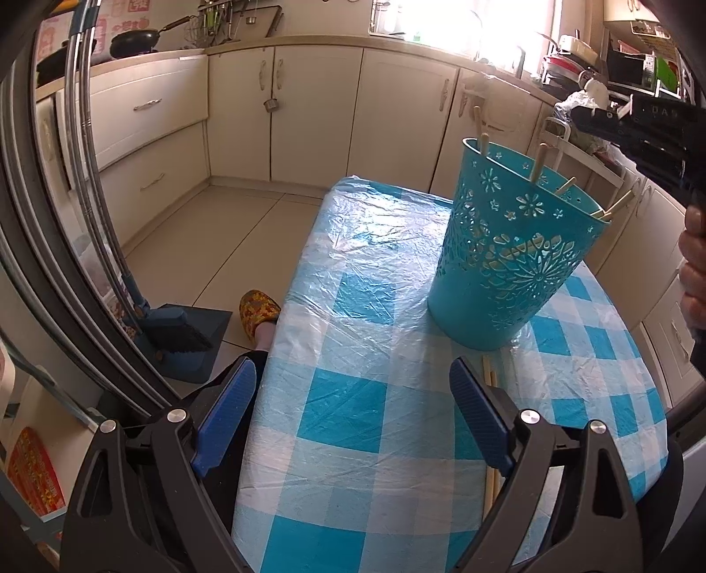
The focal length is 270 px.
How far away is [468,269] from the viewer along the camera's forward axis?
18.7 cm

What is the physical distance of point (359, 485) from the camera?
135 mm

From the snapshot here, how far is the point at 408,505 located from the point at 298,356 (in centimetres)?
13.5

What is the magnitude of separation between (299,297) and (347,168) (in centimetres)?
100.5

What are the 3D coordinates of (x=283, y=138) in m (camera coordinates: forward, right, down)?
(1.039, -0.294, -0.650)

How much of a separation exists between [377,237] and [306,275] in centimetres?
10.7

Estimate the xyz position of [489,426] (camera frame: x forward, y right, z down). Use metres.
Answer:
(0.073, 0.046, 0.046)

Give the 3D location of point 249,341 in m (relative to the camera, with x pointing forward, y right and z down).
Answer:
(0.670, -0.266, 0.144)

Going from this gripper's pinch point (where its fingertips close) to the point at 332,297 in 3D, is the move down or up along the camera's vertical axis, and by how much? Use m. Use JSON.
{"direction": "up", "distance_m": 0.025}

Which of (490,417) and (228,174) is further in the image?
(228,174)

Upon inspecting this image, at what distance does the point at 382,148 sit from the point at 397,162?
8.4cm

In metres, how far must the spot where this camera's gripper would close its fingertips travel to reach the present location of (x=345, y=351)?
0.08

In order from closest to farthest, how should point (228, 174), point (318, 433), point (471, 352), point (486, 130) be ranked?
point (318, 433)
point (471, 352)
point (486, 130)
point (228, 174)

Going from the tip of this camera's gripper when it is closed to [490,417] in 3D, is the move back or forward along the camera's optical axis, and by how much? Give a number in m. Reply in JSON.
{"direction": "back", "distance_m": 0.057}

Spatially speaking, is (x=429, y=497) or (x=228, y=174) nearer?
(x=429, y=497)

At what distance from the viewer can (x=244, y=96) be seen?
0.90 meters

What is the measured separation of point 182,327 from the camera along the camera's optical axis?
42.9 centimetres

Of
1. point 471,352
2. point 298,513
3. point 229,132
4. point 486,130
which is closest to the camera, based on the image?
point 298,513

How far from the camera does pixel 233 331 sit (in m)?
0.68

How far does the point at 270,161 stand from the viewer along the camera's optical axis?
1.13m

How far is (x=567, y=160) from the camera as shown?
2.508 feet

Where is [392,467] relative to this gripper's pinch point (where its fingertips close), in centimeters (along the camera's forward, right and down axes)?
(1.6, 2.7, 8.2)

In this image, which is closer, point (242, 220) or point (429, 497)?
point (429, 497)

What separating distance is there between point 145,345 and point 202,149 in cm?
105.7

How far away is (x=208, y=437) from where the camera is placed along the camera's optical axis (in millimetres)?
65

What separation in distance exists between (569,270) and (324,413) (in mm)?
201

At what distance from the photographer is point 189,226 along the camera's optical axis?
3.286 ft
